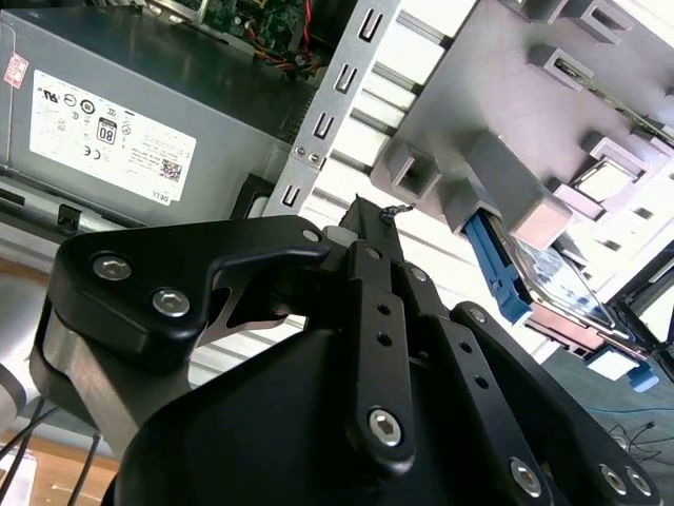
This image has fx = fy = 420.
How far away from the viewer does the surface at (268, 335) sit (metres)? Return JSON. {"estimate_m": 0.479}
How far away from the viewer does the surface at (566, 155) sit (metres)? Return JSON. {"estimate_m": 0.353}
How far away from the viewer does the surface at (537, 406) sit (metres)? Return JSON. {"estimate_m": 0.095}
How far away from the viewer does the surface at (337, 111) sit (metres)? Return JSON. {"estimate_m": 0.179}
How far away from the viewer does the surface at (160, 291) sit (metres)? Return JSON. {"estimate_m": 0.075}
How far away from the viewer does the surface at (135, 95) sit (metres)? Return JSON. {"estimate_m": 0.193}
